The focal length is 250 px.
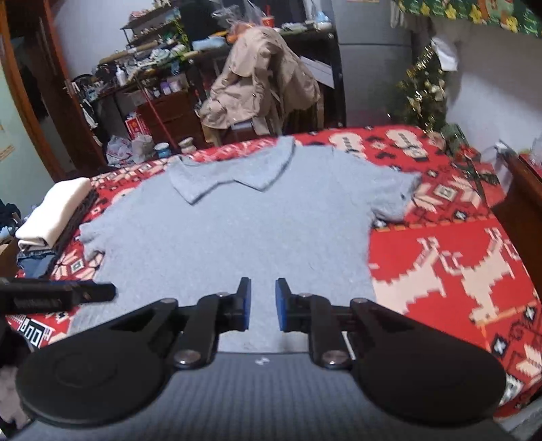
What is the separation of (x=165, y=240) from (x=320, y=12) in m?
1.685

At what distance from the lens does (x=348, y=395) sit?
4.2cm

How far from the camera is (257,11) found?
1300 mm

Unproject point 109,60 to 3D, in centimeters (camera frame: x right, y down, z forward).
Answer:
(-135.8, -146.0, 160.7)

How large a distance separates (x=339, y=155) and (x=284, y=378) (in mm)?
435

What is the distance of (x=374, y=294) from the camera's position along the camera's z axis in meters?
0.233

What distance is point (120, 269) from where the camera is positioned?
1.103 feet

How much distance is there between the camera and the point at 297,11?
4.760 ft

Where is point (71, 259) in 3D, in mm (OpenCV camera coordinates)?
(-371, 71, 388)

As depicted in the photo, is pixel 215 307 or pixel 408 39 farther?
pixel 408 39

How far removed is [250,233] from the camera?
33.8 centimetres

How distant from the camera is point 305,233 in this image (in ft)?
1.037

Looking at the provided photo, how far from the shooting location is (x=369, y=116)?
59.52 inches

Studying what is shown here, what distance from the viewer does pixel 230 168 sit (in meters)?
0.471

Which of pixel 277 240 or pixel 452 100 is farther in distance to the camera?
pixel 452 100

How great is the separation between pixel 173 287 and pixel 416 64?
1554mm

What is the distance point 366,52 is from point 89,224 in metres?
1.655

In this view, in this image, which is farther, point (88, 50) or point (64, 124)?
point (64, 124)

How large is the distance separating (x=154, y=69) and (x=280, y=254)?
192.7cm

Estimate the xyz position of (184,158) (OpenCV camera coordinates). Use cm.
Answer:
(-17.1, -14.5, 53.7)

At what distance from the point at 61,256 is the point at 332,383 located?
22.02 inches

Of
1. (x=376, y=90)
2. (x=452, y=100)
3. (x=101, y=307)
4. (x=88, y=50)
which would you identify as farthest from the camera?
(x=88, y=50)

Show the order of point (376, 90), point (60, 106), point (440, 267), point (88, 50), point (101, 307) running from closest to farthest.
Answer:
1. point (440, 267)
2. point (101, 307)
3. point (376, 90)
4. point (88, 50)
5. point (60, 106)
